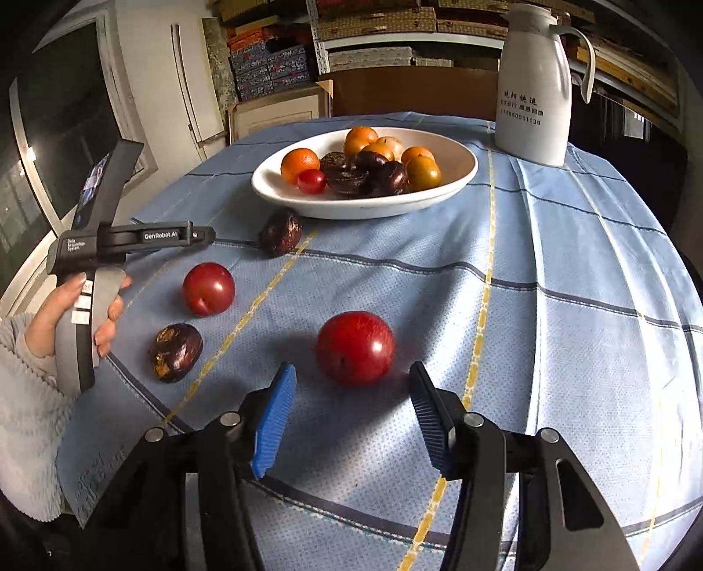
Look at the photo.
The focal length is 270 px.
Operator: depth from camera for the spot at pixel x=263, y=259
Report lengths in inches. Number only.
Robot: 8.8
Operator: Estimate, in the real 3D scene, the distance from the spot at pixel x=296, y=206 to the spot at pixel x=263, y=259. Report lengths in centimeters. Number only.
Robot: 5.3
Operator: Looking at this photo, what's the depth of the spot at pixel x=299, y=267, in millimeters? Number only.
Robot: 209
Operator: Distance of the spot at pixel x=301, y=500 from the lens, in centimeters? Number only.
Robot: 9.8
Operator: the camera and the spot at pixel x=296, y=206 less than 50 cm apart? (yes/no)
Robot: Yes
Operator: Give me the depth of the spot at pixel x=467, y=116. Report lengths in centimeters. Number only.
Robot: 90.6
